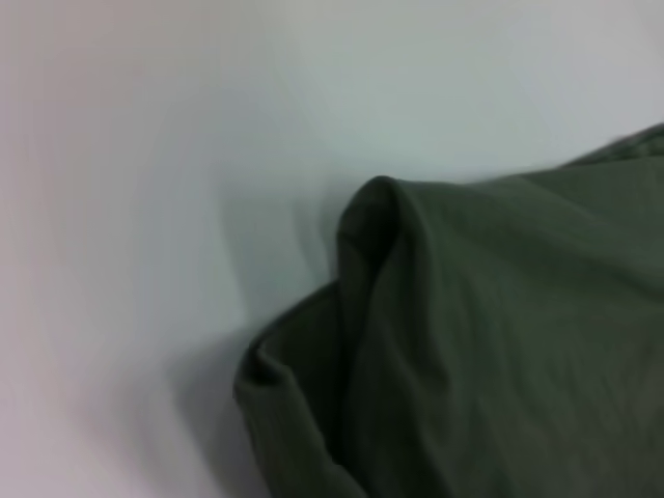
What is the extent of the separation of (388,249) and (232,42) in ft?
0.328

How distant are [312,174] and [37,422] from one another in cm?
12.8

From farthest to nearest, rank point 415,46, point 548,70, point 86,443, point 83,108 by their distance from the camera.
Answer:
point 548,70, point 415,46, point 83,108, point 86,443

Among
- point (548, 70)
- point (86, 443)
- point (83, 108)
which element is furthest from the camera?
point (548, 70)

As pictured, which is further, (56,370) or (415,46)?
(415,46)

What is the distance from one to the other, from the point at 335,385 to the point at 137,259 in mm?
74

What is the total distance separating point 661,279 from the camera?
325 millimetres

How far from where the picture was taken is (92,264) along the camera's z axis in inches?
7.08

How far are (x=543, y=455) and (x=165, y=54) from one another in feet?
0.665

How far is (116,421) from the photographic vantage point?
169mm

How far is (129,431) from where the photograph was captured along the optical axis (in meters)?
0.170

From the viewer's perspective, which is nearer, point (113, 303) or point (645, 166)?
point (113, 303)

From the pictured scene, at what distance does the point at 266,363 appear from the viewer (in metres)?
0.192

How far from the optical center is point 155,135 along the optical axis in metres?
0.206

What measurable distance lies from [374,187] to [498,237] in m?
0.062

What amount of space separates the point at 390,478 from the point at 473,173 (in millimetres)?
163

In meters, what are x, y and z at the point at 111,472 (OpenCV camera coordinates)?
(-0.055, 0.057, 0.164)

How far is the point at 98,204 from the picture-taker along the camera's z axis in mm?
187

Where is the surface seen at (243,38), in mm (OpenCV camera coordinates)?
(-31, -83, 244)

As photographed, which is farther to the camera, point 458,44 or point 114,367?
point 458,44

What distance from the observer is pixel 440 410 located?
198mm

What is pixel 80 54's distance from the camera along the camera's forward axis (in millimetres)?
200

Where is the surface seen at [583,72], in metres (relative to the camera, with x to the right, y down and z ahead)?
(0.167, -0.118, 0.413)
